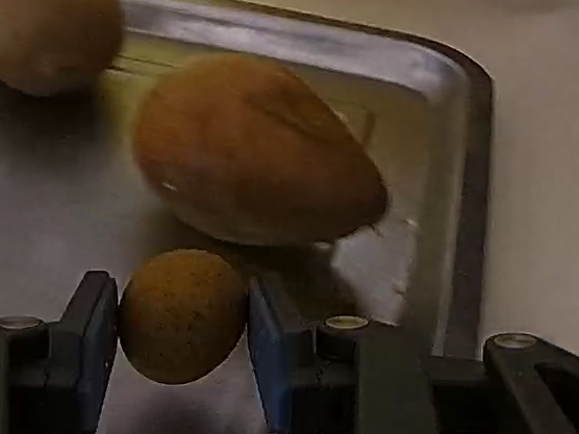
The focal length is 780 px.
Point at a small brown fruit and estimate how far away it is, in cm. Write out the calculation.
Location: (181, 316)
Endpoints: (183, 250), (183, 384)
Size in pixels = 384 - 250 = 134 px
Real size ~ 2.5 cm
Depth = focal length * real size / size in pixels = 780 * 2.5 / 134 = 14.6 cm
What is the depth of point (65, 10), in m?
0.266
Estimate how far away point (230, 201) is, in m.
0.200
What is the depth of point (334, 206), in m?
0.196
